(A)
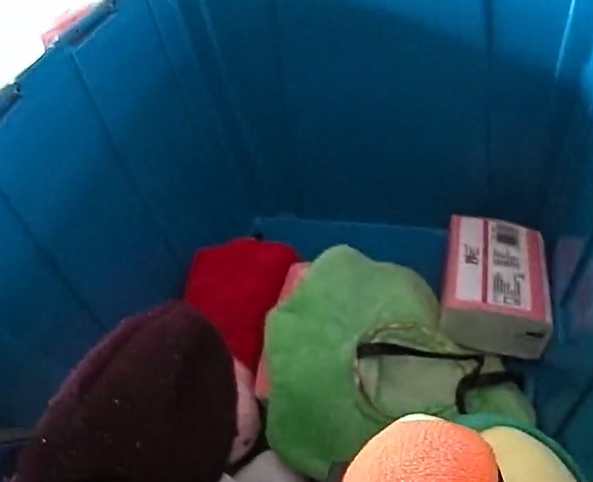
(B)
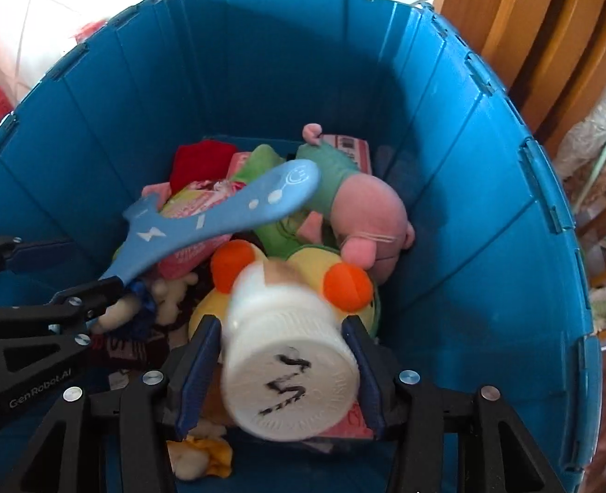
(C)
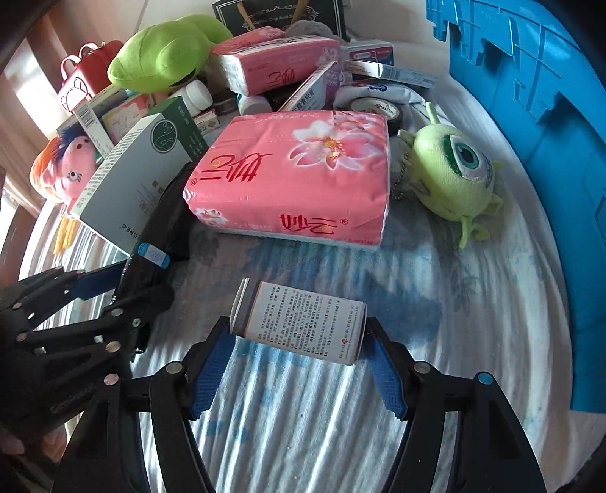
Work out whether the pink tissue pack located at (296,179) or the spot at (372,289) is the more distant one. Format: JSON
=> {"estimate": "spot at (372,289)"}
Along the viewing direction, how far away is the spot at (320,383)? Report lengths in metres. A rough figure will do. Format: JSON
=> {"estimate_m": 0.11}
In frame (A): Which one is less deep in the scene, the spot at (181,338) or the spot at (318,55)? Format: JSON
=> {"estimate": "spot at (181,338)"}
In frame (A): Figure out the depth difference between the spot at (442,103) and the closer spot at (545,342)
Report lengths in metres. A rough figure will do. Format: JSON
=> {"estimate_m": 0.05}
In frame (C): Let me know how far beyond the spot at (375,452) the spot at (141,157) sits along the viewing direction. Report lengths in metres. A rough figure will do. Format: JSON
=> {"estimate_m": 0.06}
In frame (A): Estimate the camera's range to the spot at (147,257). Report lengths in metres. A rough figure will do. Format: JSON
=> {"estimate_m": 0.40}
